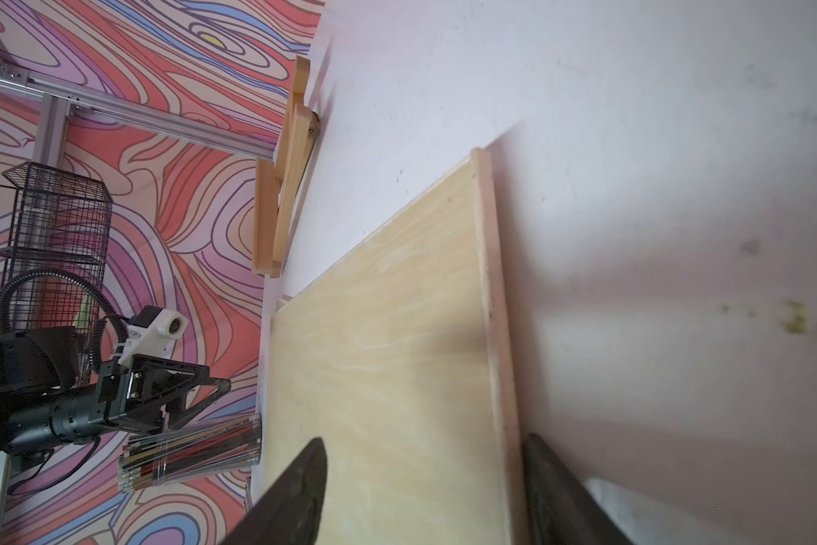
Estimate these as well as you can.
Seen from the wrist camera, the large pale wooden board at (392, 378) is offset from the fingertips by 0.018 m to the left.
